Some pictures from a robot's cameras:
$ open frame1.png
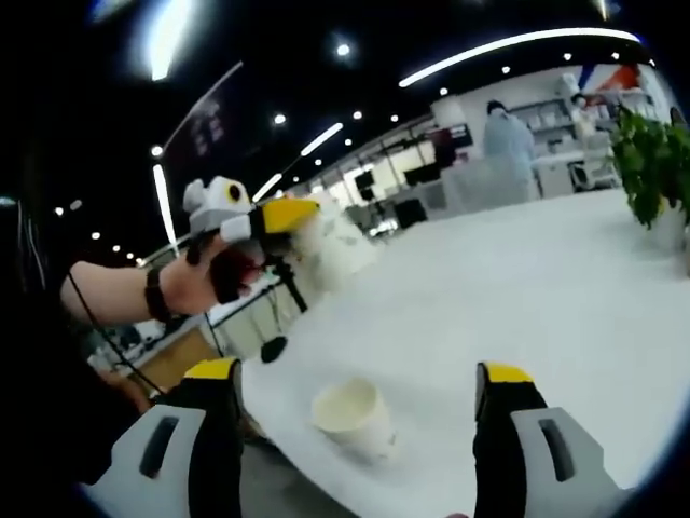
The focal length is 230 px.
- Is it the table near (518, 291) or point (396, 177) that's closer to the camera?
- The table near (518, 291).
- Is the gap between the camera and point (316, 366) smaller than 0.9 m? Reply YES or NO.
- YES.
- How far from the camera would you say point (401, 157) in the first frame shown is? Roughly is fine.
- 5.3 m.
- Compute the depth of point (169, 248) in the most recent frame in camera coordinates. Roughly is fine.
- 4.5 m.
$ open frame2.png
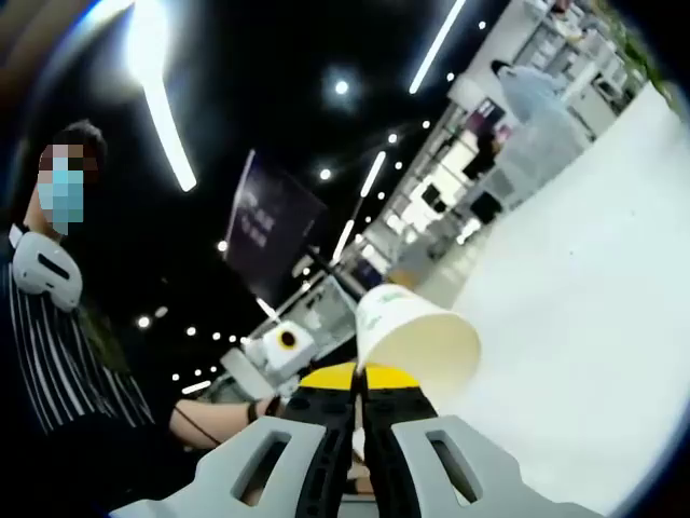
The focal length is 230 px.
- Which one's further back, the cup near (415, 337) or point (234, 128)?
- Point (234, 128).
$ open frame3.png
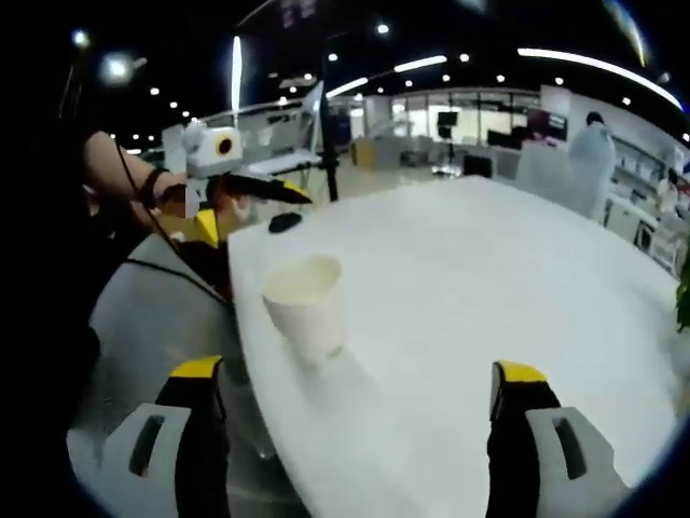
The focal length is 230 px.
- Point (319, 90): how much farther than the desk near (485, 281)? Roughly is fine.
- 0.2 m.
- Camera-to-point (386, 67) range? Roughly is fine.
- 3.6 m.
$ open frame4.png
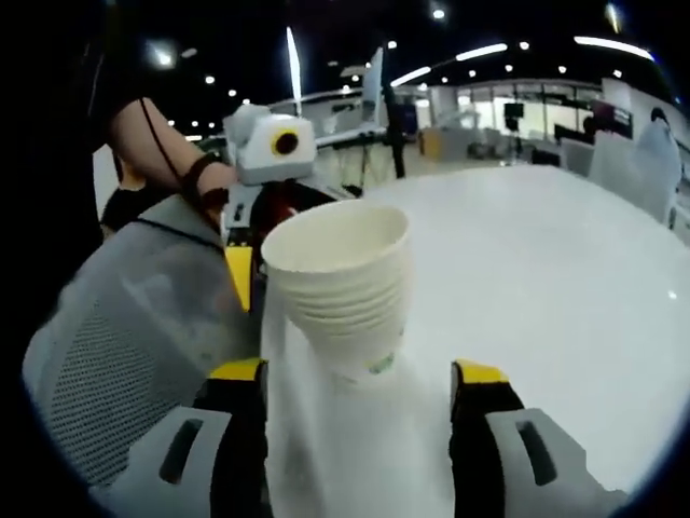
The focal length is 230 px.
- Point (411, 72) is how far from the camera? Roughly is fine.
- 4.0 m.
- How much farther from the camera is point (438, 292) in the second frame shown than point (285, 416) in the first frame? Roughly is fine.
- 3.6 m.
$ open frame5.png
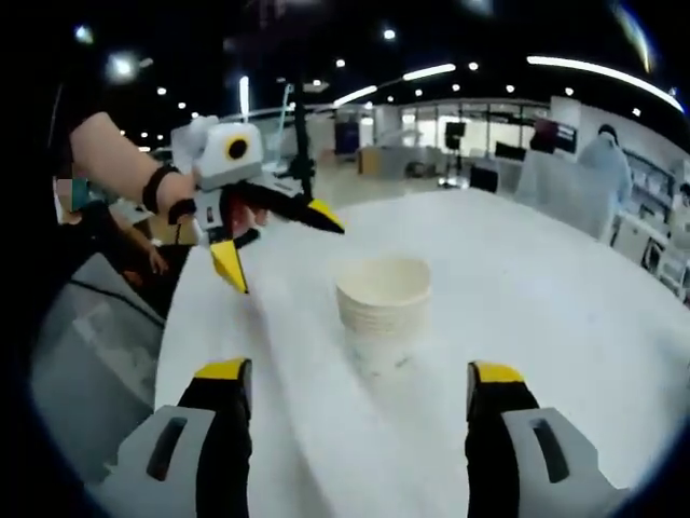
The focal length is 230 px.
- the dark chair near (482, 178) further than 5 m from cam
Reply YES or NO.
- NO.
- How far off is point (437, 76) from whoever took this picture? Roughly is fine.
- 3.5 m.
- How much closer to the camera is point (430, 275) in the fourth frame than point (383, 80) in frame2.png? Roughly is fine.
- 2.3 m.
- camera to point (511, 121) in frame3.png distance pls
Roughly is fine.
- 3.6 m.
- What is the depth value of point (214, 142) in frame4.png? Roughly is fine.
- 4.6 m.
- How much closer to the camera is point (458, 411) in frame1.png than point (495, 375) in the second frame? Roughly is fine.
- 0.1 m.
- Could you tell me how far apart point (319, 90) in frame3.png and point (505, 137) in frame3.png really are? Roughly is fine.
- 4.8 m.
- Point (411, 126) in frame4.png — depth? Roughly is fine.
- 4.8 m.
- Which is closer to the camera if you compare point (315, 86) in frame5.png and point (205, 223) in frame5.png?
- Point (205, 223) in frame5.png.
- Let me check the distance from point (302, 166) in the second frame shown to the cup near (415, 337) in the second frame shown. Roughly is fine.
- 3.4 m.
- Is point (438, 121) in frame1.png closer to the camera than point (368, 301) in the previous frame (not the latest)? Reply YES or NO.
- NO.
